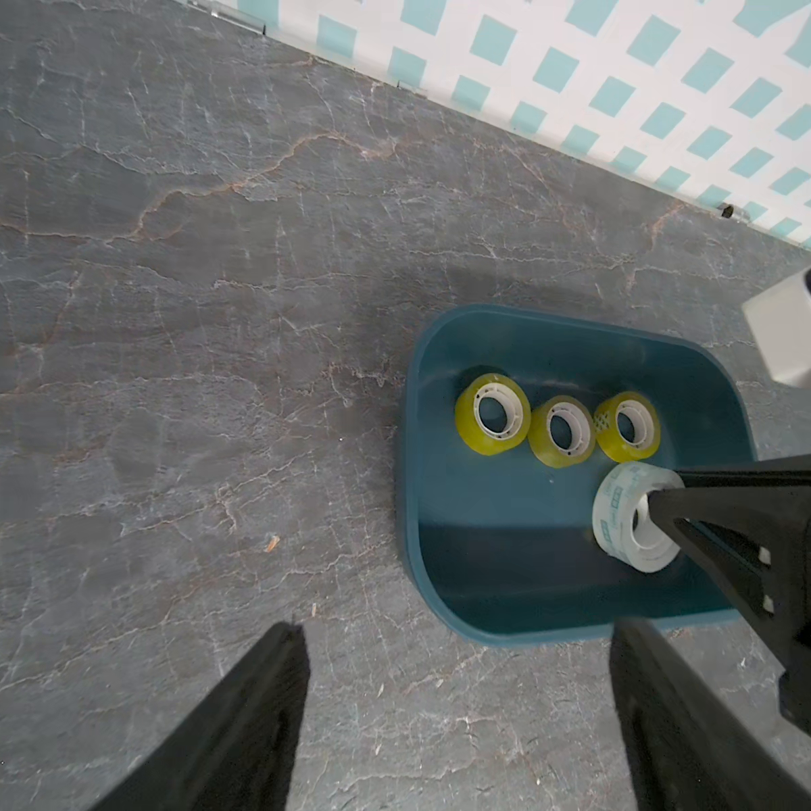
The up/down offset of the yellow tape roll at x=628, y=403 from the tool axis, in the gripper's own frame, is 7.4 centimetres down.
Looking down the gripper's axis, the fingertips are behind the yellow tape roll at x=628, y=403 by 24.3 centimetres.
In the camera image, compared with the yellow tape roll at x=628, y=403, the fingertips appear lower.
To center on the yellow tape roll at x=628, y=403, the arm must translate right.
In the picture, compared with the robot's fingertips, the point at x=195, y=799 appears lower.
